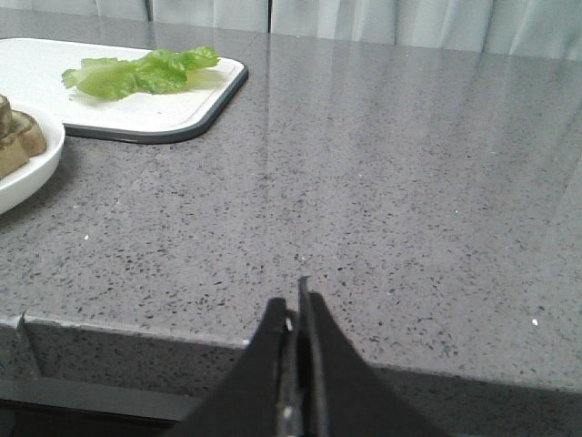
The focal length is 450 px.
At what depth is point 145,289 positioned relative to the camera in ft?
0.684

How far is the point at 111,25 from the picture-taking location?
692 mm

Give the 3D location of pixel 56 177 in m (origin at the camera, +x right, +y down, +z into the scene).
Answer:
(-0.149, -0.020, 0.291)

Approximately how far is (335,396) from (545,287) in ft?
0.659

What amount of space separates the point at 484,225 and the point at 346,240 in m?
0.091

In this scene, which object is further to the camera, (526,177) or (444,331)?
(526,177)

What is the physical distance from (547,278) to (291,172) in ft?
0.552

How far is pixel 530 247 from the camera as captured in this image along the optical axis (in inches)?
10.17

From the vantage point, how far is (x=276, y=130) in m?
0.382

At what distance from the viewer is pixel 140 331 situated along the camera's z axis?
18.7 cm

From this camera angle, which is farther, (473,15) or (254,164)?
(473,15)

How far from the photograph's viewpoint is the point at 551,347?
0.195m

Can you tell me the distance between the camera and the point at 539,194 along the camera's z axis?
1.029ft

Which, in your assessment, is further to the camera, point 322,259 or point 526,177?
point 526,177

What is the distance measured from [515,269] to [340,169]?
13.4cm

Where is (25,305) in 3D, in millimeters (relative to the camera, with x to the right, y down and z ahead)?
(-113, 42, 195)

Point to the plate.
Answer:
(31, 169)

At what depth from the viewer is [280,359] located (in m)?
0.084
